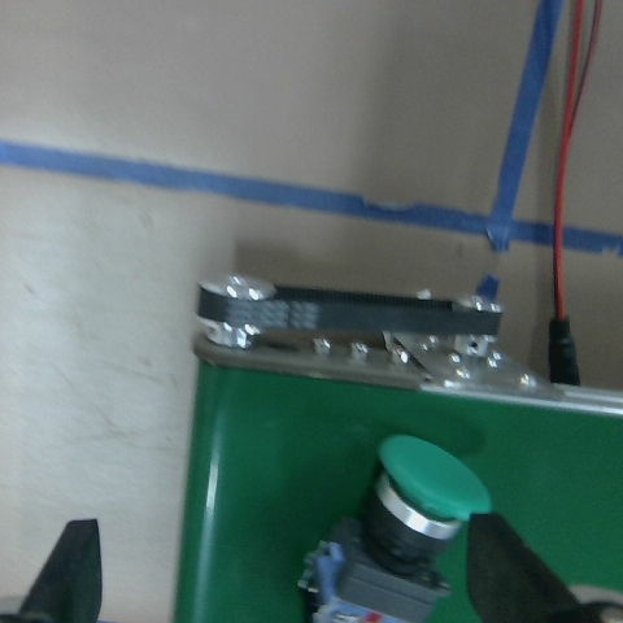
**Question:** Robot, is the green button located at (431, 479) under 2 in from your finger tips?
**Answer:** no

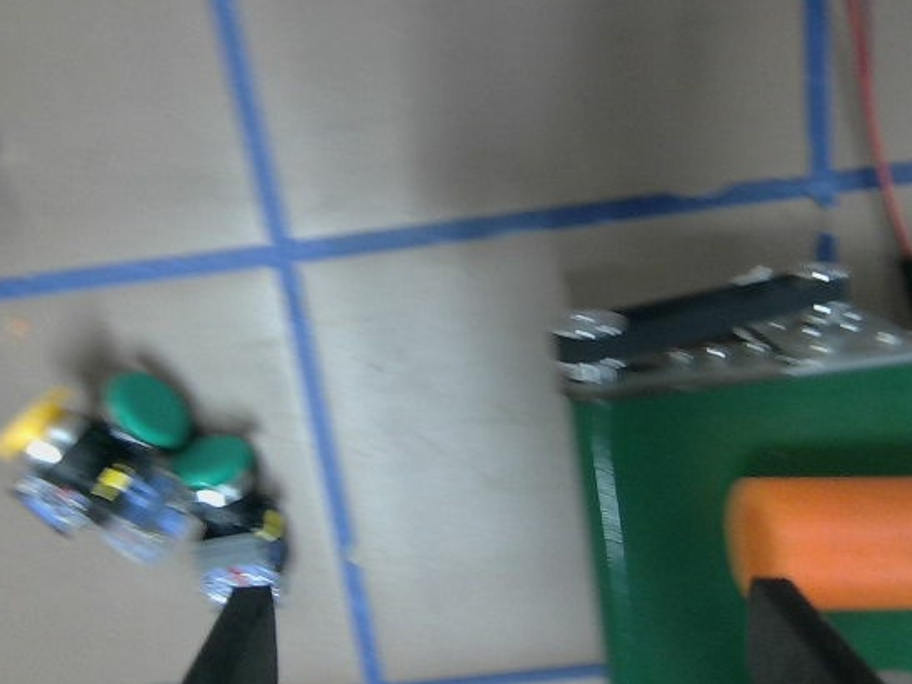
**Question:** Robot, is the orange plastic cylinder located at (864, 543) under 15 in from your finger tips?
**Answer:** yes

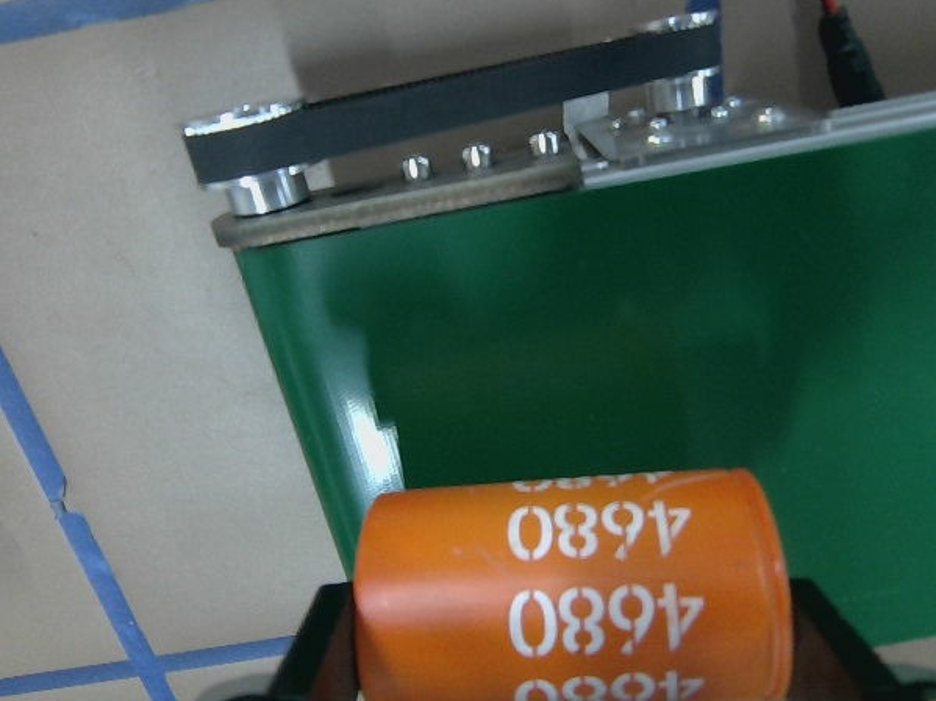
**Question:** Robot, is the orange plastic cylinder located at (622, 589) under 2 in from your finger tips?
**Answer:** yes

